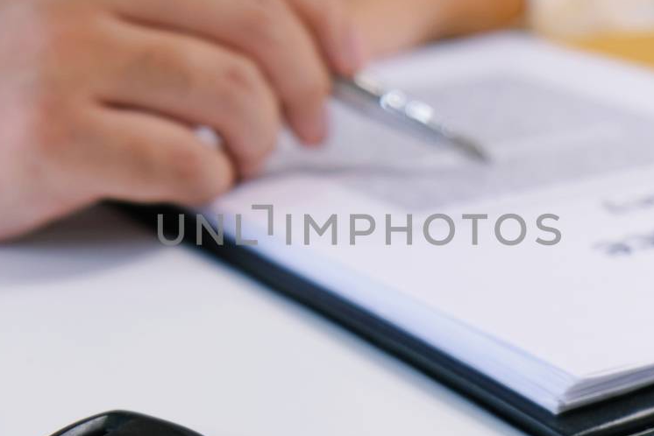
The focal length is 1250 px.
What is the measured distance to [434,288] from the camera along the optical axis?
16.9 inches

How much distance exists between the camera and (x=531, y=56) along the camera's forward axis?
0.77 metres

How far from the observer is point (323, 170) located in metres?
0.57

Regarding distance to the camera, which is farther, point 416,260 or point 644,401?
point 416,260

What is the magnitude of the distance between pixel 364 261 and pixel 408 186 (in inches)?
3.5

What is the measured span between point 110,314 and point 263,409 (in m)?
0.10

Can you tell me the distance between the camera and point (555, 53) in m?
0.77

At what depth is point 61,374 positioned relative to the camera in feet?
1.38

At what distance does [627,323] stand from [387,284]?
0.28 feet

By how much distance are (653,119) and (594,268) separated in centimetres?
20

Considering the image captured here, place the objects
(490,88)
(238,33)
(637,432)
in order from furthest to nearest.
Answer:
(490,88), (238,33), (637,432)

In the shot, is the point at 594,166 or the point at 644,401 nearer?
the point at 644,401

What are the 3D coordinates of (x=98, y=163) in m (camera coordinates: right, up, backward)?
(-0.09, 0.02, -0.51)

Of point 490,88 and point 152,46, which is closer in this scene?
point 152,46

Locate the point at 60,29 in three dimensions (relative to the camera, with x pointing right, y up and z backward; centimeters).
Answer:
(-11, 8, -52)

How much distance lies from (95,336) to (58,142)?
0.10 meters

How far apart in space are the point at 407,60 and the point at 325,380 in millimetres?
414

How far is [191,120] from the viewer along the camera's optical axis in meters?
0.54

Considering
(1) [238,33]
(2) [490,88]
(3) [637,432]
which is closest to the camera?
(3) [637,432]

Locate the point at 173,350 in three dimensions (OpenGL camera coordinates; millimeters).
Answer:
(-53, -46, -435)

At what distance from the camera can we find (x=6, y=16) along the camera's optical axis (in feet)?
1.75

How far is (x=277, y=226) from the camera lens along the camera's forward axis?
0.50 meters

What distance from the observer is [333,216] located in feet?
1.66
